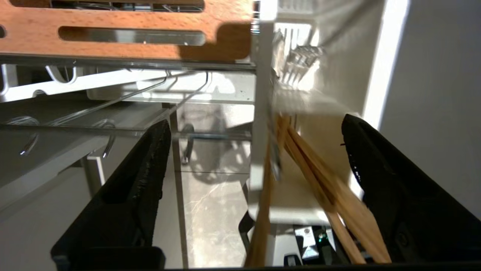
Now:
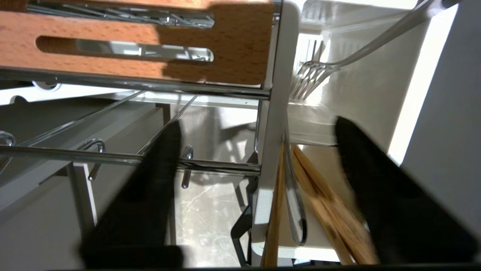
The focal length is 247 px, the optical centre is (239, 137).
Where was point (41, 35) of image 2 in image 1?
[62, 25]
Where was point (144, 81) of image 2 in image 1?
[148, 61]
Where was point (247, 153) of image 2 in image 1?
[252, 150]
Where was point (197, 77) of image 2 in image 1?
[194, 55]
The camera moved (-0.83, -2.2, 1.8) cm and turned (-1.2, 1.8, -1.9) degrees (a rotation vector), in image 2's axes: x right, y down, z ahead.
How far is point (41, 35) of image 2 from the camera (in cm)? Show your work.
Match in image 1: (62, 25)
Lens distortion: small
Corrected for the turn = (62, 25) rotated by (1.2, -1.8, 1.9) degrees = (52, 10)
Disparity in y = 10 - 35 = -25 px
Pixels from centre = 10 - 137 = -127 px
Depth = (focal length * move down - pixels from centre * move ahead) / disparity = (247 * (-2.2) - (-127) * 1.8) / (-25) = (-543.4 - (-228.6)) / (-25) = -314.8 / (-25) = 12.6 cm
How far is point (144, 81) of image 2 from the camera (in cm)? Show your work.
Match in image 1: (148, 61)
Lens distortion: small
Corrected for the turn = (148, 61) rotated by (1.2, -1.8, 1.9) degrees = (141, 51)
Disparity in y = 51 - 81 = -30 px
Pixels from centre = 51 - 137 = -86 px
Depth = (focal length * move down - pixels from centre * move ahead) / disparity = (247 * (-2.2) - (-86) * 1.8) / (-30) = (-543.4 - (-154.8)) / (-30) = -388.6 / (-30) = 13.0 cm
